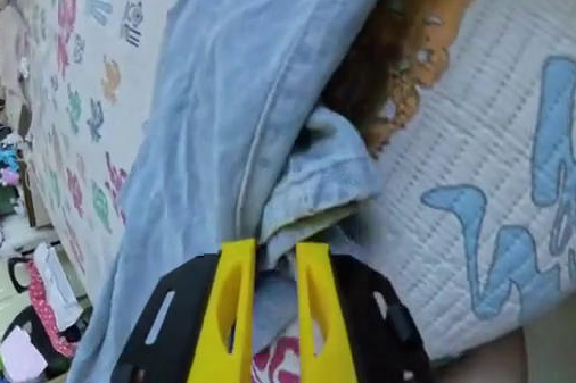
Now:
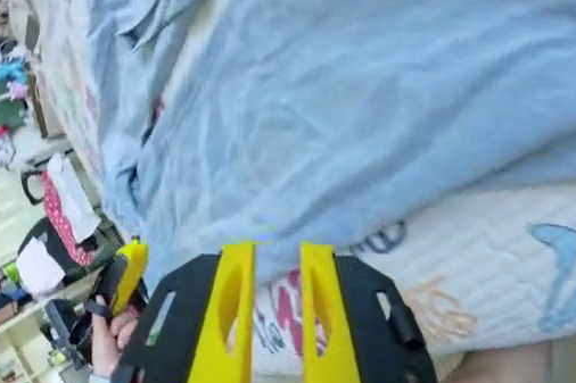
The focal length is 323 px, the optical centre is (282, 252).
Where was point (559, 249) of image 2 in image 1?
[460, 212]
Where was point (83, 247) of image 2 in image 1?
[66, 336]
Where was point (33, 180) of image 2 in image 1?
[20, 267]
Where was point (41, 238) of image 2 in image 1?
[25, 327]
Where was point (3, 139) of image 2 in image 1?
out of view
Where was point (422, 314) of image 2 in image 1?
hidden
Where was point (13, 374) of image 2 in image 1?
out of view
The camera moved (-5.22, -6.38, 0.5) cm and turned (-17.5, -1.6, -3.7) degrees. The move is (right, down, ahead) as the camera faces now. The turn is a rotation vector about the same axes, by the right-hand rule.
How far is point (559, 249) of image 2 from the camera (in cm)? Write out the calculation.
Same point in image 1: (460, 212)
Lens distortion: too large to triangulate
Depth by eye ~ 14.6 cm
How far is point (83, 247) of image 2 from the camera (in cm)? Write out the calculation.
Same point in image 1: (66, 336)
Lens distortion: too large to triangulate
Depth by eye ~ 157.8 cm
